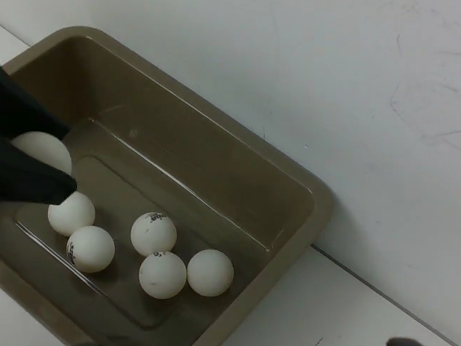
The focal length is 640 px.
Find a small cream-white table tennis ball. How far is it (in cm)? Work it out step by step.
Pixel: (163, 269)
Opposite edges: (139, 275), (186, 275)
Span in pixels = 186 - 139 = 47 px
Real span: about 3.9 cm
Distance = focal length * real span / span in pixels = 640 * 3.9 / 47 = 53.1 cm
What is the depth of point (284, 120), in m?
0.515
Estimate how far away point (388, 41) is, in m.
0.402
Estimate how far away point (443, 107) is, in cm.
40.8
